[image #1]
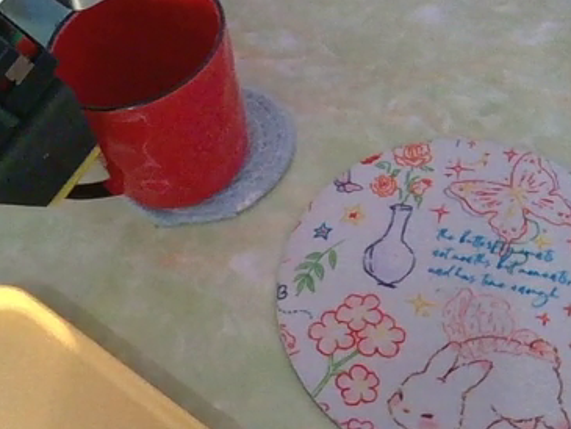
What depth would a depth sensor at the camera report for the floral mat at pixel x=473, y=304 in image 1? That's 11 inches.
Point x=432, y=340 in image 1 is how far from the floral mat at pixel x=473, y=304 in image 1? Roughly 1 inch in a straight line.
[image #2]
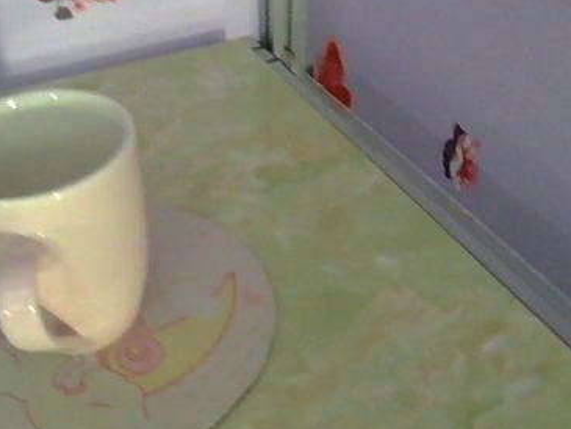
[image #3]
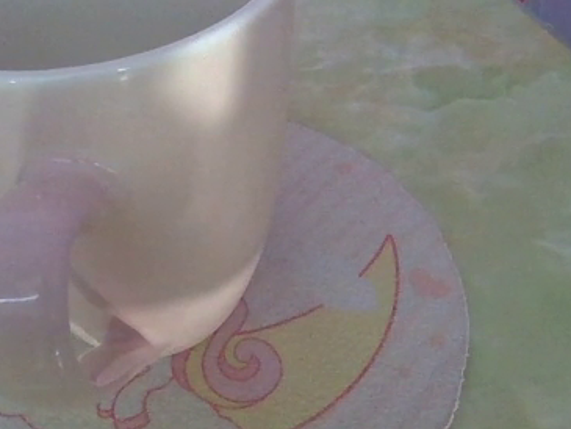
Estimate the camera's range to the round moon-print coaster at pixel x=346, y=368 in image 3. Estimated at 7 inches.
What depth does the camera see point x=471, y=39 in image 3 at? 12 inches from the camera.
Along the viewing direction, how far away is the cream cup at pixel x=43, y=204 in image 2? About 8 inches from the camera.
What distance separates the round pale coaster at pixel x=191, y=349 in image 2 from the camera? Depth: 11 inches.
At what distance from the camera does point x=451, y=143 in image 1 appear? Roughly 14 inches.
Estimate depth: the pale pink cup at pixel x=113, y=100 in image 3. That's 4 inches.
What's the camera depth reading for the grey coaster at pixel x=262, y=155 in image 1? About 14 inches from the camera.
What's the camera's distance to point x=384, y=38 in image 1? Its depth is about 16 inches.
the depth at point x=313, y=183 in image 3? Around 9 inches.
